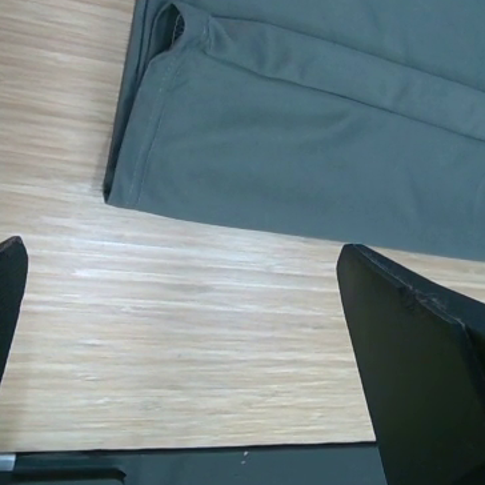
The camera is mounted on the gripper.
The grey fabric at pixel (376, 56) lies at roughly 0.334 m from the camera.
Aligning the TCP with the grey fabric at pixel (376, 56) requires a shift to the right.
